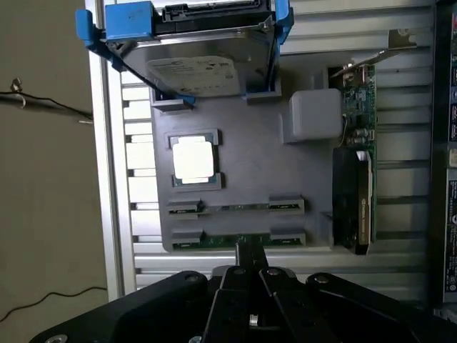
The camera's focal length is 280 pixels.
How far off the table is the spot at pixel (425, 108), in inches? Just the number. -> 0.0
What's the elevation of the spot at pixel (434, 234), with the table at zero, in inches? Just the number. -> 0.6
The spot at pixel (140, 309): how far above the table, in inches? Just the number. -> 9.5
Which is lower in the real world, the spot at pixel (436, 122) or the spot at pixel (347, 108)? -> spot at pixel (436, 122)
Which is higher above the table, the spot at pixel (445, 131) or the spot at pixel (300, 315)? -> spot at pixel (300, 315)
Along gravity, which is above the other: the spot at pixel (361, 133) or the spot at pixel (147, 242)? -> spot at pixel (361, 133)
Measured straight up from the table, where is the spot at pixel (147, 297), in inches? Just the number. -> 9.3
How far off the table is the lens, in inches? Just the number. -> 12.6
